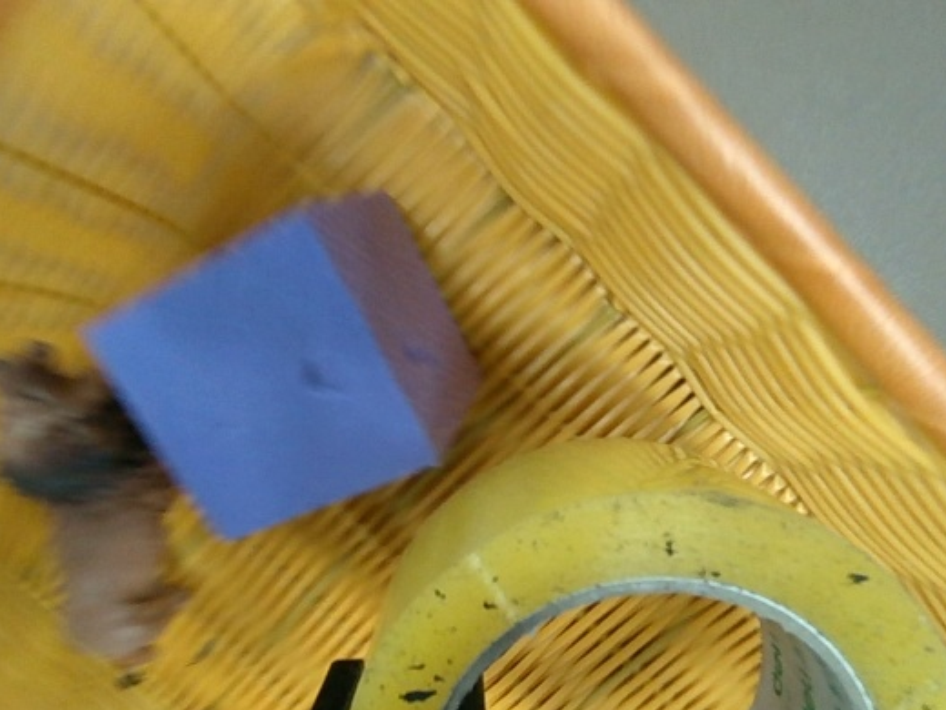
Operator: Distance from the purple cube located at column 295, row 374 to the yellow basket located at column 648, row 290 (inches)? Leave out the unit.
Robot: 3.5
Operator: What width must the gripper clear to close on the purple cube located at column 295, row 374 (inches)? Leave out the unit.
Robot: 3.1
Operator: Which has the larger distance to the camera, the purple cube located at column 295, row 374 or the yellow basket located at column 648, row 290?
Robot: yellow basket
